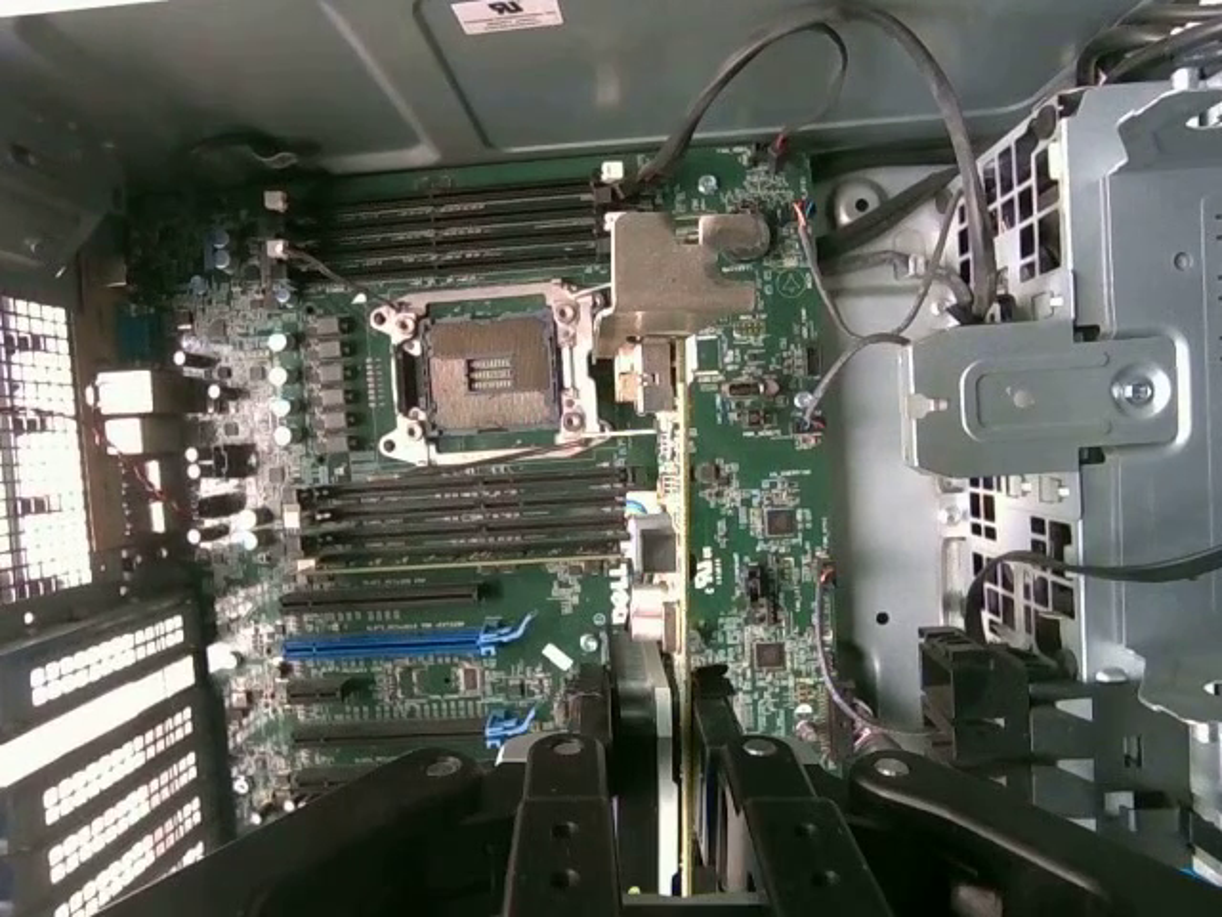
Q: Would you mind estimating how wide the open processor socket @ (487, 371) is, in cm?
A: 8.7cm
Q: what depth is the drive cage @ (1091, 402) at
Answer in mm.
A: 241mm
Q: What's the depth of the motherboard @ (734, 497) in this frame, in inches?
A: 12.9in
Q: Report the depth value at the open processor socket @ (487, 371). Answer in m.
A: 0.329m
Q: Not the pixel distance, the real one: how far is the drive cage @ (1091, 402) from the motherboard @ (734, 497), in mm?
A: 138mm
